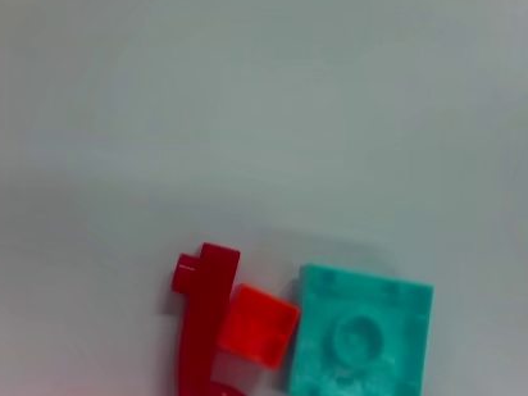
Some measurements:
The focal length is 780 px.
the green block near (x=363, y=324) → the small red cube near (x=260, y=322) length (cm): 2.6
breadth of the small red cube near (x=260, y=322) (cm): 1.6
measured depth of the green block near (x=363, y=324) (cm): 19.0
